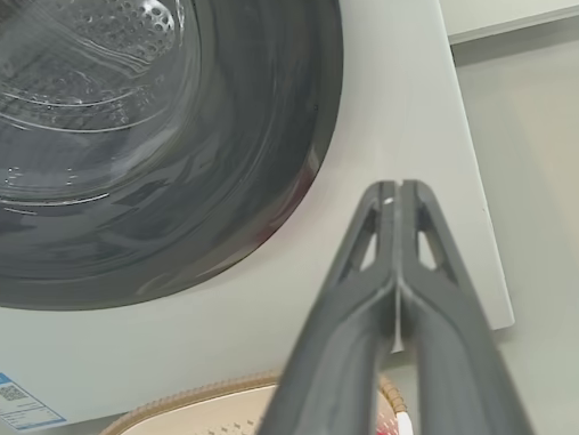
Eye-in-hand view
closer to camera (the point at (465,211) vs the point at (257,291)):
the point at (465,211)
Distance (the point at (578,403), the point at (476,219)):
8.5in
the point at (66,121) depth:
19.8in
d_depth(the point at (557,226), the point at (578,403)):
6.8in
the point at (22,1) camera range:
18.1in
